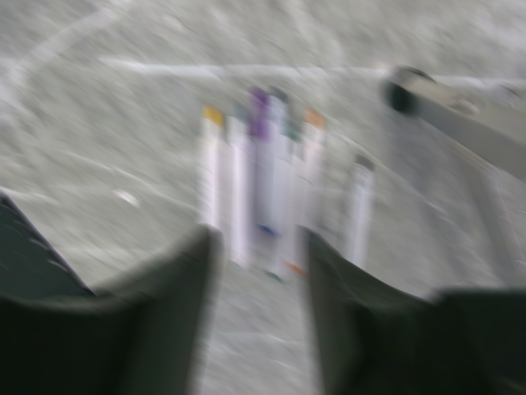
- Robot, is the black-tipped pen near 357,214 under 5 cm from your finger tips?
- no
